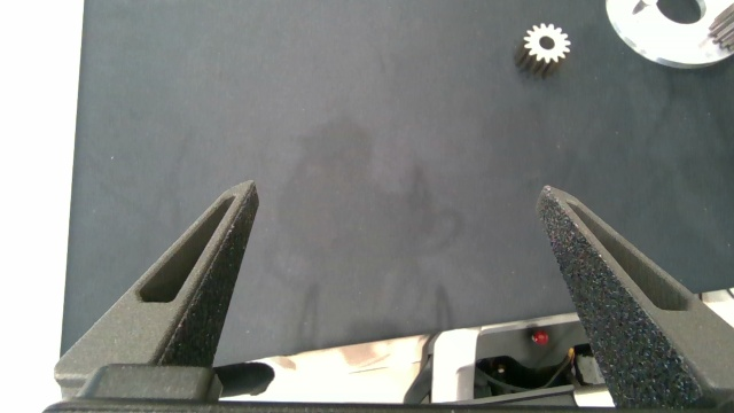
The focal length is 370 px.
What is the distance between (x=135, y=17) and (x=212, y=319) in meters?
0.413

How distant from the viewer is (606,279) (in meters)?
0.089

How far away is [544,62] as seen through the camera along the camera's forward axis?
341 millimetres

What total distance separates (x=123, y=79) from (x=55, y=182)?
0.374ft

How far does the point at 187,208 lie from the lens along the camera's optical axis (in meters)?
0.327

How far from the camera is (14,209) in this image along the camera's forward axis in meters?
0.327

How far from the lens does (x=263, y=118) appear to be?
34.9 cm

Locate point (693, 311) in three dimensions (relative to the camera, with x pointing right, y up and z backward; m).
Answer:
(0.068, -0.022, -0.077)

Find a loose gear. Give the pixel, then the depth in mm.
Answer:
(546,46), 350 mm

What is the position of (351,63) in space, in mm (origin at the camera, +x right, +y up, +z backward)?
(-15, 140, -364)

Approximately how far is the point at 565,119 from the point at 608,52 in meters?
0.091

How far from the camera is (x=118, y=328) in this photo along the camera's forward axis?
6.9 cm

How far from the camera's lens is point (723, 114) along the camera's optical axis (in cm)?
35.1

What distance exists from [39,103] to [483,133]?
0.422 m

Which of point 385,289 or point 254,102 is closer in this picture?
point 385,289

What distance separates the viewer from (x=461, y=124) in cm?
34.9

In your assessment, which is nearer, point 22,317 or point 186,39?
point 22,317

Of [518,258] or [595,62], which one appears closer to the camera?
[518,258]
